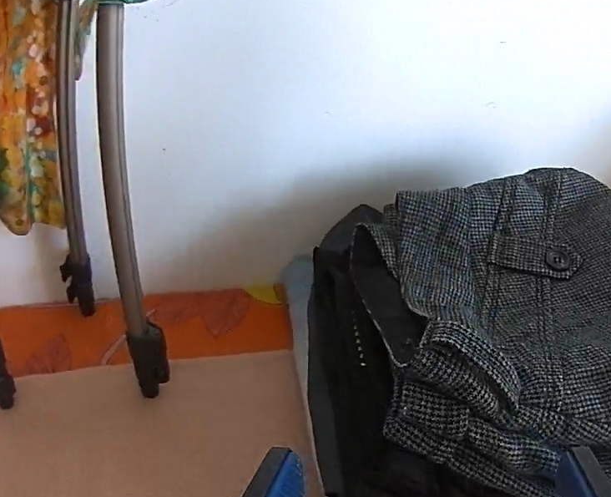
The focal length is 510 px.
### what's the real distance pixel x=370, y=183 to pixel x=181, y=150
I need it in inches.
around 5.3 inches

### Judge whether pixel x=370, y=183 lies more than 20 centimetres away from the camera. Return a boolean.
true

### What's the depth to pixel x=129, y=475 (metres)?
around 0.260 metres

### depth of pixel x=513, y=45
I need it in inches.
around 13.1 inches

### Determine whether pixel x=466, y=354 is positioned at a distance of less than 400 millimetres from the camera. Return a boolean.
true

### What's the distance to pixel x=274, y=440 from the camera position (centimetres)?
around 28.9 centimetres

